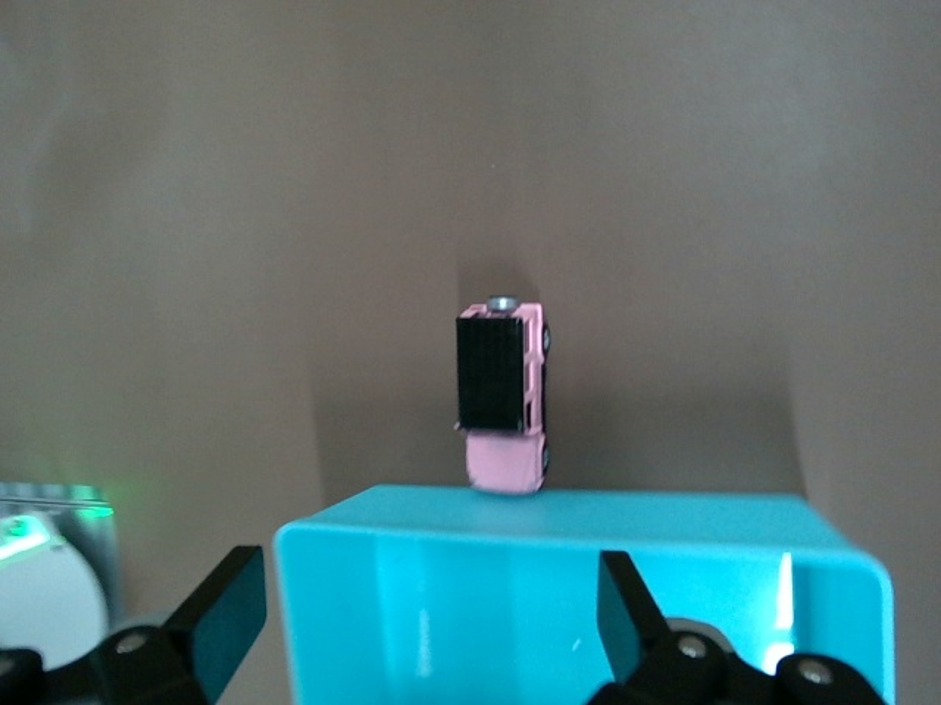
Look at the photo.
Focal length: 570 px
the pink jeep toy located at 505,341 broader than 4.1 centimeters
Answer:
Yep.
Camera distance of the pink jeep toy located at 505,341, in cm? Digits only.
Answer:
34.2
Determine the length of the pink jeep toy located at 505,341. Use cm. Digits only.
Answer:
12.8
